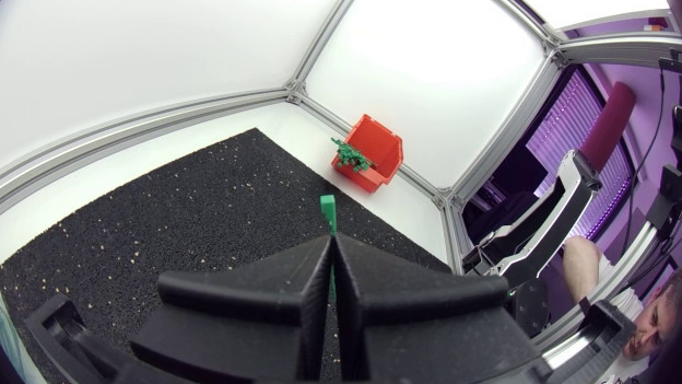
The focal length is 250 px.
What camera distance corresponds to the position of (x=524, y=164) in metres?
1.652

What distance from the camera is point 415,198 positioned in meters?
0.796

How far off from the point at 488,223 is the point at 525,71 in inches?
27.01

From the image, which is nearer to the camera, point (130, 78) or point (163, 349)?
point (163, 349)

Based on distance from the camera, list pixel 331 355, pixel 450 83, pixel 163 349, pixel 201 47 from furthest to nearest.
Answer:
pixel 450 83 > pixel 201 47 > pixel 331 355 > pixel 163 349

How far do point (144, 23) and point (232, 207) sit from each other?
31.9 centimetres

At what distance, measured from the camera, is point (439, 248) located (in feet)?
2.053

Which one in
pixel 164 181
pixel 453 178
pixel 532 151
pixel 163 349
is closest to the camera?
pixel 163 349

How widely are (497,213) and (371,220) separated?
0.802 m

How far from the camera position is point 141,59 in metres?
0.252

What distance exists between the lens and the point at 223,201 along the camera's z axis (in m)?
0.337

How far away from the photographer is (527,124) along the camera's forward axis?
0.667 m

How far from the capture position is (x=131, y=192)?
0.242 m

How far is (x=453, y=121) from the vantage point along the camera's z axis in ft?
2.529

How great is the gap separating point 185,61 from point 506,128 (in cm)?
93.0

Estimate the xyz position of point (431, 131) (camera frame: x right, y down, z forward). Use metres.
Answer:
(0.316, -0.205, 0.806)

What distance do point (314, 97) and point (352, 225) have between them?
0.574 meters

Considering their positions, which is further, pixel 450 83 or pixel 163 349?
pixel 450 83

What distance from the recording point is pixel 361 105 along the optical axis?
829mm

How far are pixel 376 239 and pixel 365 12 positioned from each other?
0.726m

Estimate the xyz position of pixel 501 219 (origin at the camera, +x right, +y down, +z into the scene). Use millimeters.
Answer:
(728, 137, 958)

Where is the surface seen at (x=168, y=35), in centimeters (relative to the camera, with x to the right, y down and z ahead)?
(-27.9, -24.8, 26.9)

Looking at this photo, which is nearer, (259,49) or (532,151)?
(259,49)
